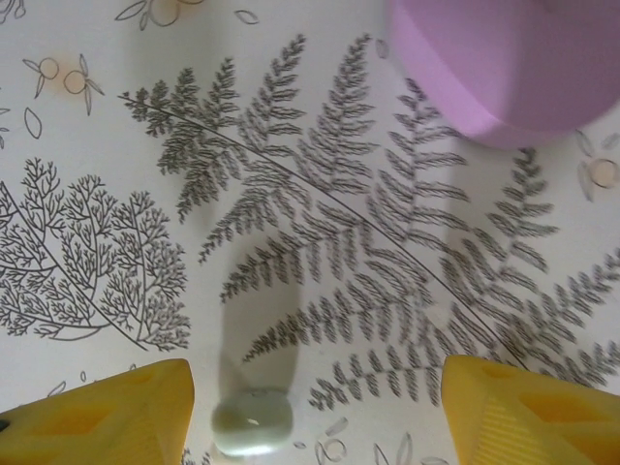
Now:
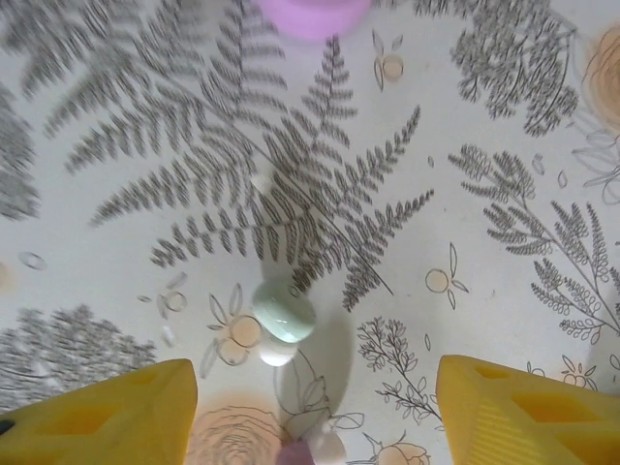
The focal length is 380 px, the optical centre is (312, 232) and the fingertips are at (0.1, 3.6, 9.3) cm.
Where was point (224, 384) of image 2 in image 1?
out of view
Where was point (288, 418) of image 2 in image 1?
out of view
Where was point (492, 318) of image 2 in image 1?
out of view
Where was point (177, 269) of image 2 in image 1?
[337, 414]
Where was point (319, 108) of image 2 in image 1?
[508, 226]
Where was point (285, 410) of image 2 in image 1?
out of view
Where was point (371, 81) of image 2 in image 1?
[575, 191]
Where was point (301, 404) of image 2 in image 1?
out of view
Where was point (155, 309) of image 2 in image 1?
[313, 458]
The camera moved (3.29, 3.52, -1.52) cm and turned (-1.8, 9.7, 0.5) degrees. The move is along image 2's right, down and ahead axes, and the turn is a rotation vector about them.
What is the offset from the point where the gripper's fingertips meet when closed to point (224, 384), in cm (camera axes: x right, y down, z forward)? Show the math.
Match in image 1: out of view, so can't triangulate
Depth by eye: about 12.4 cm
Right of the camera = (x - centre x) * depth / focal length = (224 - 312) * 12.4 / 380 = -2.9 cm
Down from the camera = (y - centre y) * depth / focal length = (384 - 232) * 12.4 / 380 = 5.0 cm
From the fingertips = (right, down, depth) - fingertips = (-2.9, 5.0, 12.4) - (0.1, 3.6, 9.3) = (-3.0, 1.4, 3.1) cm
Would closing now pinch that exact spot? no
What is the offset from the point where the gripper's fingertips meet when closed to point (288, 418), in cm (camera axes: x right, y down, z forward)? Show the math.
Match in image 1: out of view, so can't triangulate
Depth by eye: about 12.7 cm
Right of the camera = (x - centre x) * depth / focal length = (288 - 312) * 12.7 / 380 = -0.8 cm
Down from the camera = (y - centre y) * depth / focal length = (418 - 232) * 12.7 / 380 = 6.2 cm
From the fingertips = (right, down, depth) - fingertips = (-0.8, 6.2, 12.7) - (0.1, 3.6, 9.3) = (-0.9, 2.6, 3.4) cm
Would closing now pinch that exact spot? no
